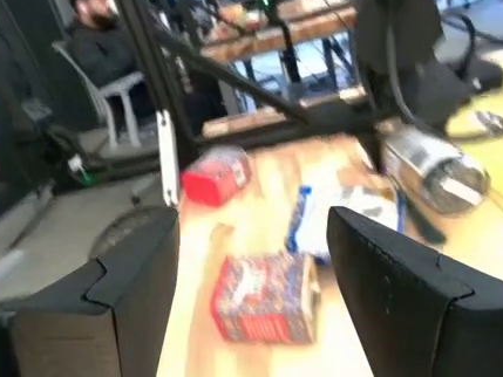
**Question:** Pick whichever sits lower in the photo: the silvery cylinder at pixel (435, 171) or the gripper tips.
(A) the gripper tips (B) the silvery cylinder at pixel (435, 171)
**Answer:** A

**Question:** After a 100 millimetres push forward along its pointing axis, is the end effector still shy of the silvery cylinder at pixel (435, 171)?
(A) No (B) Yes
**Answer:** B

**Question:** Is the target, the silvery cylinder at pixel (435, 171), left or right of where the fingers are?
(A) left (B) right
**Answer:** B

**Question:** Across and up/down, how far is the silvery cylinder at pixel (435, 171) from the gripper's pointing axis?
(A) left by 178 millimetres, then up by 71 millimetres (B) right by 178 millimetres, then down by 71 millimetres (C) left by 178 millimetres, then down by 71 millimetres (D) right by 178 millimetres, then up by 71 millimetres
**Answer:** B

